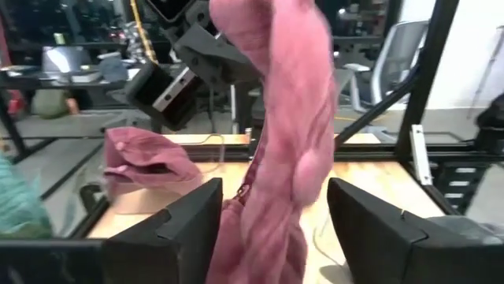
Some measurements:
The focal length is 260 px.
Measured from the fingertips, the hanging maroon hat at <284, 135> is 1.1in away.
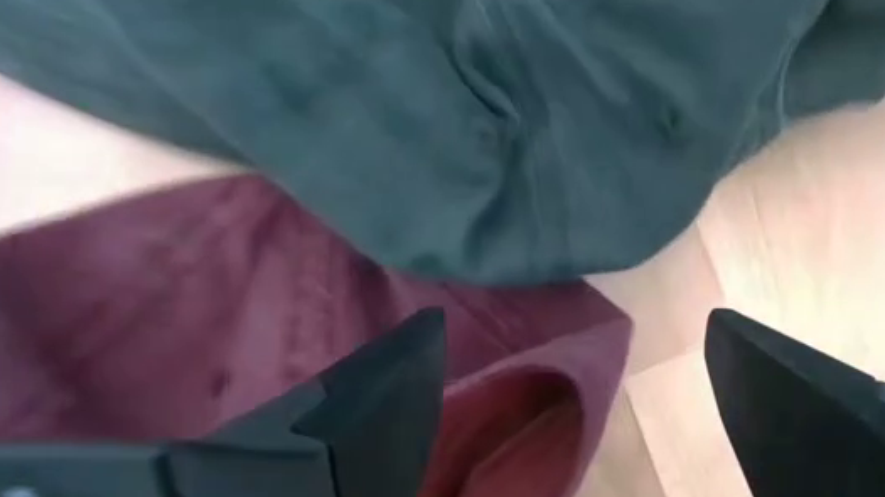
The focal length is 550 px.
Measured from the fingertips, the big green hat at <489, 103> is 3.1in away.
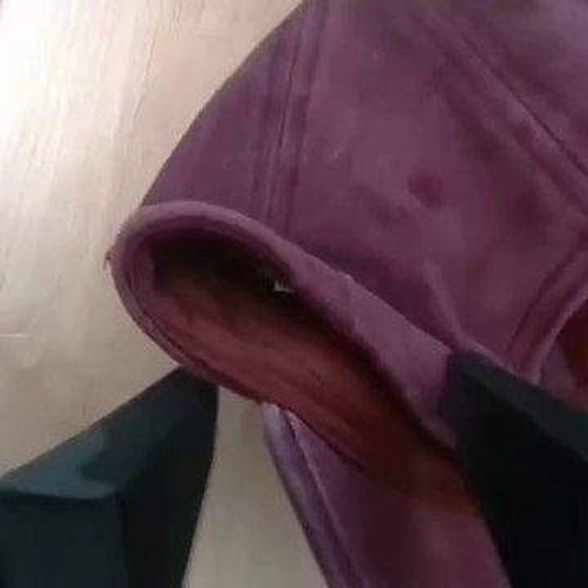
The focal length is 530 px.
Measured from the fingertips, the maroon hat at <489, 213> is 2.1in away.
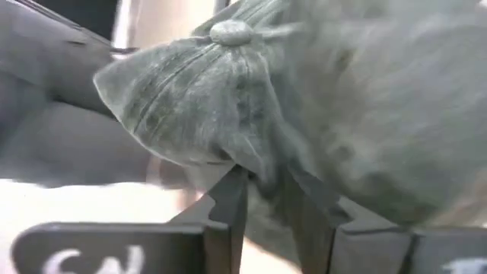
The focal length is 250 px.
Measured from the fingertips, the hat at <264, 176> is 0.3in away.
